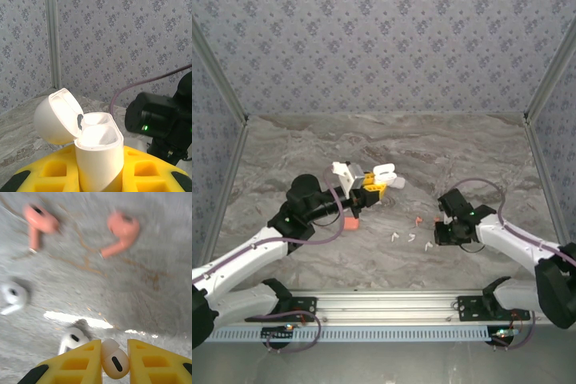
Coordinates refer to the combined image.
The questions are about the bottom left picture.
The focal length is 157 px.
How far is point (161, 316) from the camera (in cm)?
11.4
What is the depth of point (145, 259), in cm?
10.8
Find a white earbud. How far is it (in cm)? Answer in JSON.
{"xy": [115, 363], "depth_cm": 8.1}
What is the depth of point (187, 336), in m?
0.113
